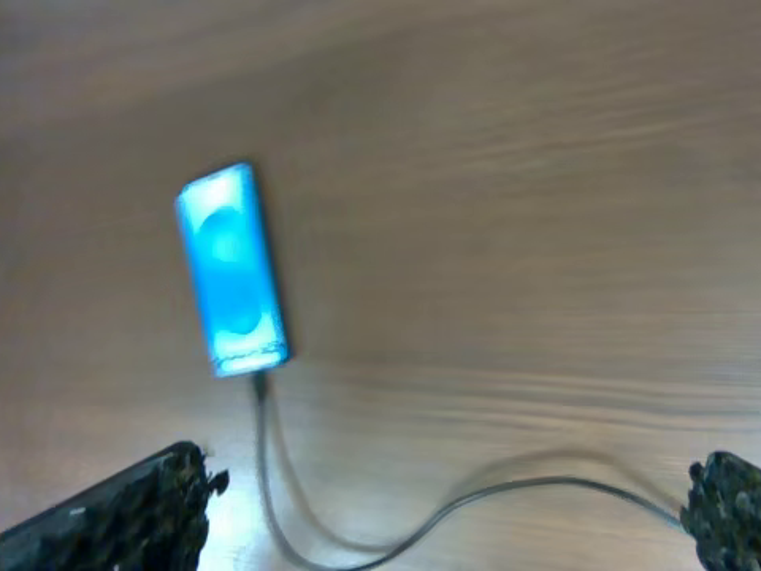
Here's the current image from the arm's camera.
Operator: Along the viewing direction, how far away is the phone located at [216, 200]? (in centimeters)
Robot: Roughly 41.2 centimeters.
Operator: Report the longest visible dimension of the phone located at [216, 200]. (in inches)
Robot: 6.4 inches or so.
